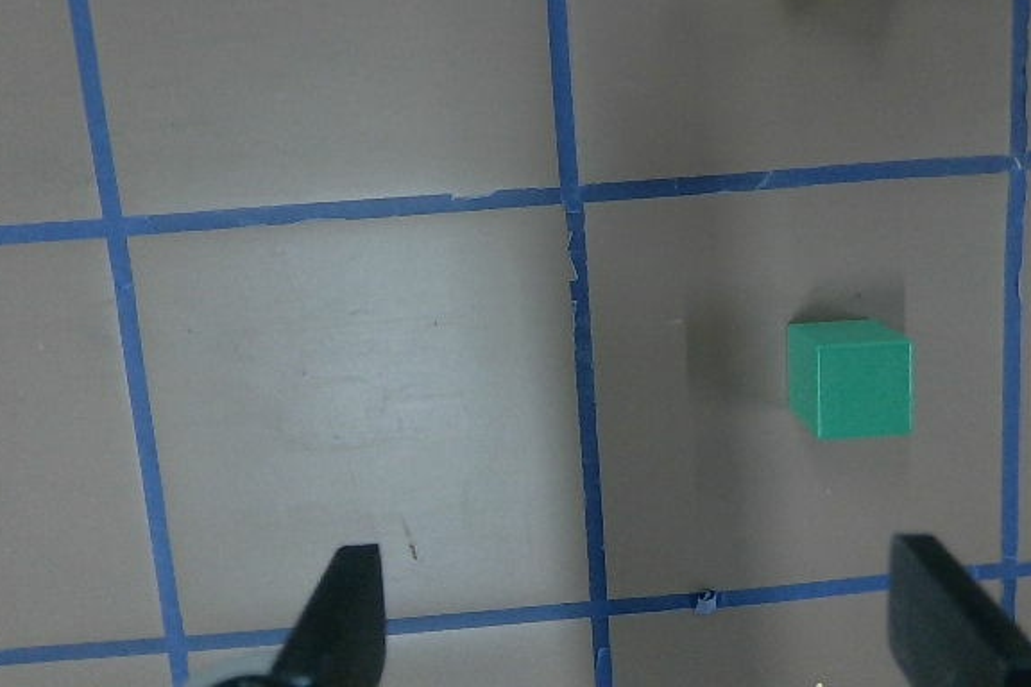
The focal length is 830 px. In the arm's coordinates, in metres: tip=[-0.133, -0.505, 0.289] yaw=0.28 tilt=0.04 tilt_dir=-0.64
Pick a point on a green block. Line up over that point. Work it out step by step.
Green block: at (849, 365)
Going straight down, the gripper lands at: (574, 292)
Offset right in the image ≈ 0.135 m
Offset up in the image ≈ -0.031 m
Image right, in the arm's axes = (cos(yaw), sin(yaw)) = (cos(0.28), sin(0.28)) = (0.961, 0.276)
Image up, in the arm's axes = (-sin(yaw), cos(yaw)) = (-0.276, 0.961)
Move = offset right × image right + offset up × image up = 0.135 × (0.961, 0.276) + (-0.031) × (-0.276, 0.961) = (0.138, 0.007) m
New position = tip + move = (-0.133, -0.505) + (0.138, 0.007) = (0.005, -0.498) m
Length of the move = √(0.138² + 0.007²) = 0.138 m
Lined up before moving (within 0.02 m)? 0.138 ≥ 0.02, so no
